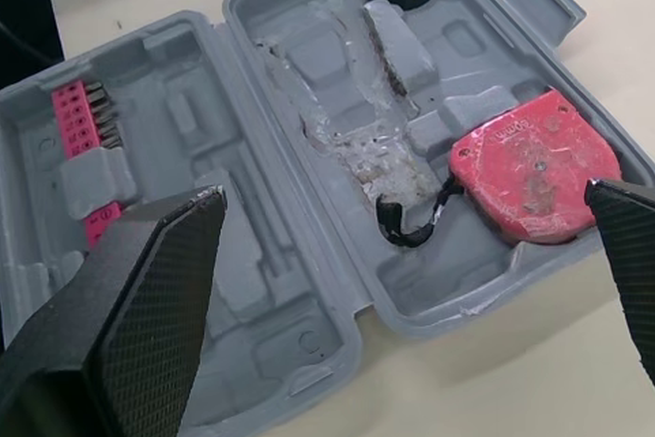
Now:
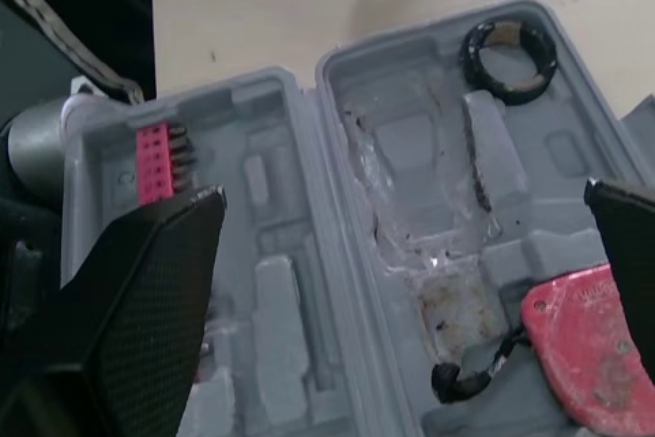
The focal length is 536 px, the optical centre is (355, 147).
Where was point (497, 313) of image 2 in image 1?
[429, 176]
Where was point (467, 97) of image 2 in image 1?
[367, 5]
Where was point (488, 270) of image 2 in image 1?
[413, 139]
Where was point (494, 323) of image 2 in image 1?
[428, 184]
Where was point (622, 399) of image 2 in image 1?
[548, 205]
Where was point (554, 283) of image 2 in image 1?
[473, 133]
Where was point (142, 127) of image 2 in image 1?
[56, 88]
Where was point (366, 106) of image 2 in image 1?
[277, 37]
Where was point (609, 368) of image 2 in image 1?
[532, 185]
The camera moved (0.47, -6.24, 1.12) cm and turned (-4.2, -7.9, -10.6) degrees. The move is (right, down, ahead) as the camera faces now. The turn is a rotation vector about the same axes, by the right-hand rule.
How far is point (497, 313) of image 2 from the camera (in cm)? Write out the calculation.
In image 1: (429, 176)
Lens distortion: small
Without the rotation = (429, 176) rotated by (4.2, 7.9, 10.6) degrees = (502, 158)
Disparity in y = 158 − 313 = -155 px
Pixels from centre = 158 − 147 = 11 px
Depth = (focal length × move down − pixels from centre × move ahead) / disparity = (536 × (-6.24) − 11 × 1.12) / (-155) = (-3344.64 − 12.32) / (-155) = -3356.96 / (-155) = 21.7 cm
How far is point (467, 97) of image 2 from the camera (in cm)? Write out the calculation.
In image 1: (367, 5)
Lens distortion: small
Without the rotation = (367, 5) rotated by (4.2, 7.9, 10.6) degrees = (473, -29)
Disparity in y = -29 − 97 = -126 px
Pixels from centre = -29 − 147 = -176 px
Depth = (focal length × move down − pixels from centre × move ahead) / disparity = (536 × (-6.24) − (-176) × 1.12) / (-126) = (-3344.64 − (-197.12)) / (-126) = -3147.52 / (-126) = 25.0 cm
